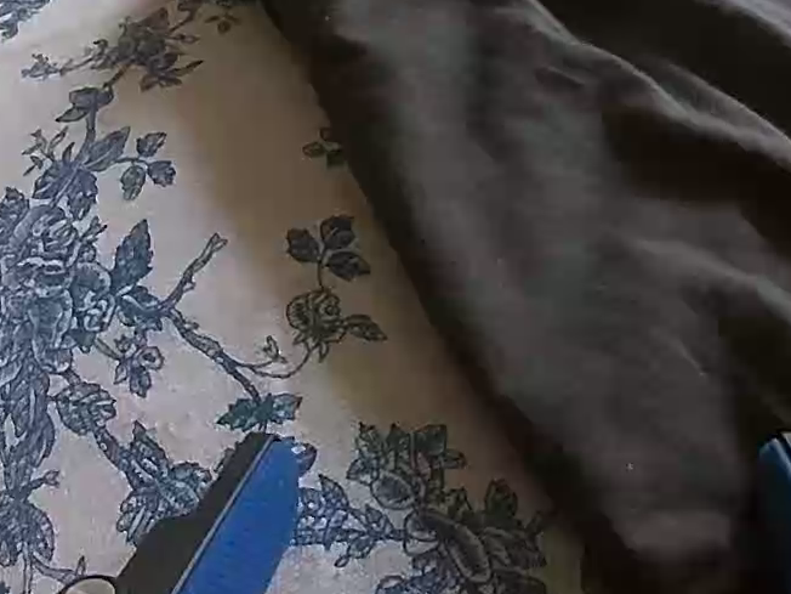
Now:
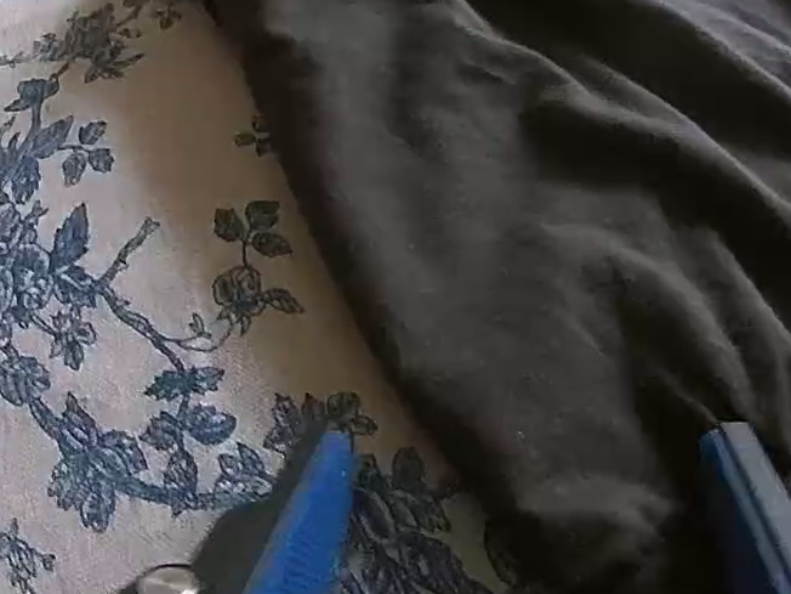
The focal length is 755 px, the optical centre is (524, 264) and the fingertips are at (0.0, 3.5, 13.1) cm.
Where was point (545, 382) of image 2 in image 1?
[645, 406]
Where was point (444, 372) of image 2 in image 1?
[540, 398]
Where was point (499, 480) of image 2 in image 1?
[600, 513]
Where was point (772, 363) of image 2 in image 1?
out of view
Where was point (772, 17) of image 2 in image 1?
out of view
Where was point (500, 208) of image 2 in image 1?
[587, 221]
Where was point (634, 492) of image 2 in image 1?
[733, 518]
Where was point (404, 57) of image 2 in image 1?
[479, 62]
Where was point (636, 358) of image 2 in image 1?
[737, 379]
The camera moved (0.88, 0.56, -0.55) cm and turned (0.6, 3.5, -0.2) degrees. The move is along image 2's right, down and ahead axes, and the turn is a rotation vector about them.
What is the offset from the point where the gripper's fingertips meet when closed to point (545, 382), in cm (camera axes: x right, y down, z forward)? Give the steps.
Match in image 1: (645, 406)
Lens distortion: small
Without the rotation = (645, 406) rotated by (-0.6, -3.5, 0.2) degrees = (598, 413)
Parallax in x = 598 − 545 = 53 px
Pixels from centre = 598 − 524 = 74 px
Depth = (focal length × move right − pixels from centre × move ahead) / parallax = (755 × 0.88 − 74 × (-0.55)) / 53 = (664.4 − (-40.7)) / 53 = 705.1 / 53 = 13.3 cm
Right of the camera = (x − centre x) × depth / focal length = (545 − 524) × 13.3 / 755 = 0.4 cm
Down from the camera = (y − centre y) × depth / focal length = (382 − 264) × 13.3 / 755 = 2.1 cm
Offset = (right, down, depth) − fingertips = (0.4, 2.1, 13.3) − (0.0, 3.5, 13.1) = (0.4, -1.4, 0.2) cm
Is that point where the fingertips would close? maybe
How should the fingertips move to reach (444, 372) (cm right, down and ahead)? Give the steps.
Match in image 1: (540, 398)
Lens distortion: small
Without the rotation = (540, 398) rotated by (-0.6, -3.5, 0.2) degrees = (493, 406)
Parallax in x = 493 − 444 = 49 px
Pixels from centre = 493 − 524 = -31 px
Depth = (focal length × move right − pixels from centre × move ahead) / parallax = (755 × 0.88 − (-31) × (-0.55)) / 49 = (664.4 − 17.05) / 49 = 647.35 / 49 = 13.2 cm
Right of the camera = (x − centre x) × depth / focal length = (444 − 524) × 13.2 / 755 = -1.4 cm
Down from the camera = (y − centre y) × depth / focal length = (372 − 264) × 13.2 / 755 = 1.9 cm
Offset = (right, down, depth) − fingertips = (-1.4, 1.9, 13.2) − (0.0, 3.5, 13.1) = (-1.4, -1.6, 0.1) cm
Is that point where the fingertips would close? maybe
